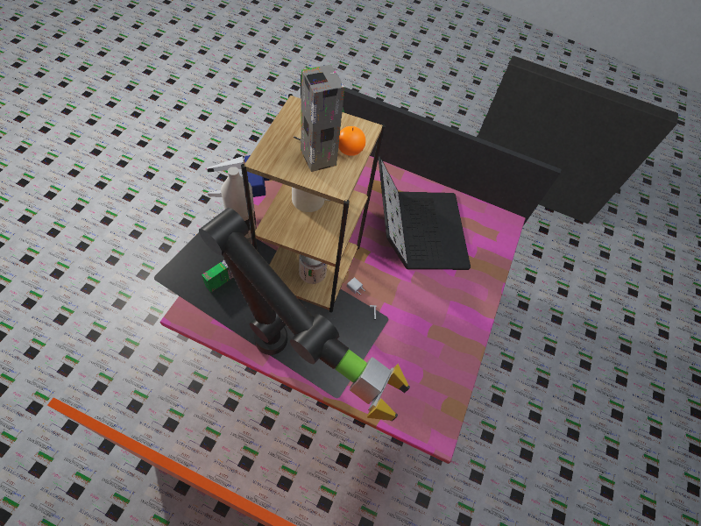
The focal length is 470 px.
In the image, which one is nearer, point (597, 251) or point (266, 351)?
point (266, 351)

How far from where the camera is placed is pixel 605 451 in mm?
2050

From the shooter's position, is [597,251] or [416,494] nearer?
[416,494]

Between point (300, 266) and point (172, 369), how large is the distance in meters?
0.999

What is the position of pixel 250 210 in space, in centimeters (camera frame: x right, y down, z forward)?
(-24.3, -12.6, 113.8)

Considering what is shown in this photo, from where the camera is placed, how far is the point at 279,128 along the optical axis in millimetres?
1080

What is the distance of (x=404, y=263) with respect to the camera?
4.961 ft

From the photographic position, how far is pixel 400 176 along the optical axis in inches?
69.19

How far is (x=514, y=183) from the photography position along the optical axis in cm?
161.1

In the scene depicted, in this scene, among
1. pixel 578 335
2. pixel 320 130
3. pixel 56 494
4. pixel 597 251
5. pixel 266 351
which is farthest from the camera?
pixel 597 251

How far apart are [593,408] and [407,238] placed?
1.299 metres

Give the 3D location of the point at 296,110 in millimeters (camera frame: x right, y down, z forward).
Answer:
(-128, -363, 1117)

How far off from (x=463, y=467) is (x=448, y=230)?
1.026 meters

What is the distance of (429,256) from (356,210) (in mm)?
382

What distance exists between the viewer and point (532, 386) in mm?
2171

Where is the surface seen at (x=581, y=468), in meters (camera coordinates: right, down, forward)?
(0.983, 0.874, 2.002)

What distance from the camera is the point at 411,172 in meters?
1.773

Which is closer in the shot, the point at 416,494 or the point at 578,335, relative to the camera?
the point at 416,494

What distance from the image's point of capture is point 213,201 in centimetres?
253.9

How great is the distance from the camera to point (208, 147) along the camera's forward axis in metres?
2.733

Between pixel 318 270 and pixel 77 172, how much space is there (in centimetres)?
187.4

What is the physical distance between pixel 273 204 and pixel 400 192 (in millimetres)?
578

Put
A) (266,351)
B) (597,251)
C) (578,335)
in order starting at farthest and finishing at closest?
1. (597,251)
2. (578,335)
3. (266,351)
